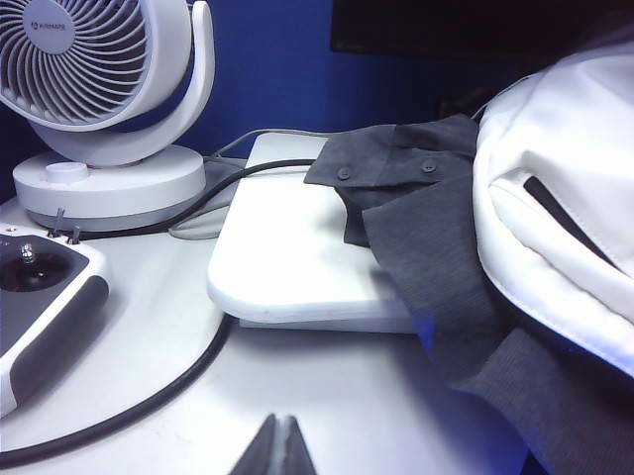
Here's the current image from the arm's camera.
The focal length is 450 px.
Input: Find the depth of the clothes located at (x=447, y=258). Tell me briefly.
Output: The depth is 0.258 m.
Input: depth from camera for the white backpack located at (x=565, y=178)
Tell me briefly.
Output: Maybe 0.233 m.
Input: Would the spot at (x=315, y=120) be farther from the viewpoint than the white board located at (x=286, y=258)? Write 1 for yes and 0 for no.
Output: 1
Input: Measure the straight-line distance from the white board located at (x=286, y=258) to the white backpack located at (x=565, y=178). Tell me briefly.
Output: ~0.196 m
